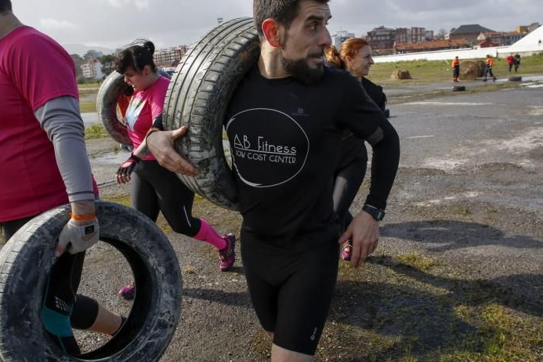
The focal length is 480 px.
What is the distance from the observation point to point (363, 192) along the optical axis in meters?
6.35

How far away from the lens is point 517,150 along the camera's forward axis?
8.42 m

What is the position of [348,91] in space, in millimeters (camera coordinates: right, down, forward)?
(343, -402, 2143)

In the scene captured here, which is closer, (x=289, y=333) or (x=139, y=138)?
(x=289, y=333)

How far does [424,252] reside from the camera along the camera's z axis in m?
4.41

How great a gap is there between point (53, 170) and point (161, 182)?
4.57 ft

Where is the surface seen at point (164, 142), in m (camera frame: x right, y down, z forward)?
(-0.51, -0.18, 2.24)

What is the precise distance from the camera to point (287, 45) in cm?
207

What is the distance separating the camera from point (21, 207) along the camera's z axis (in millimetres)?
2251

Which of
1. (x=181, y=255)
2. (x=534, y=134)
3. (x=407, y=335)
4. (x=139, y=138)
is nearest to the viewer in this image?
(x=407, y=335)

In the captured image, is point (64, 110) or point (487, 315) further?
point (487, 315)

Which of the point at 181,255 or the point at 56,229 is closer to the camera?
the point at 56,229

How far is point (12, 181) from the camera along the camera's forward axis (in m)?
2.20

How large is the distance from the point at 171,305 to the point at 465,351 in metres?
1.78

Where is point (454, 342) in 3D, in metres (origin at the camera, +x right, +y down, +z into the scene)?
(1.15, 1.01, 3.03)

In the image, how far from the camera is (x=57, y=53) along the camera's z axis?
212 centimetres

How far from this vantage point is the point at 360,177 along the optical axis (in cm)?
388

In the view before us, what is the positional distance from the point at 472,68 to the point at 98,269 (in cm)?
2921

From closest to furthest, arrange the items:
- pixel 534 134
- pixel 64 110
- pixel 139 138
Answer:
1. pixel 64 110
2. pixel 139 138
3. pixel 534 134

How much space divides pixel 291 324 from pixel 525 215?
4151mm

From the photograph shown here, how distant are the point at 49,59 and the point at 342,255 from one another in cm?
307

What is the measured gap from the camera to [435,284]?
12.5 feet

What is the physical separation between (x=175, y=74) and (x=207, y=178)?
1.84ft
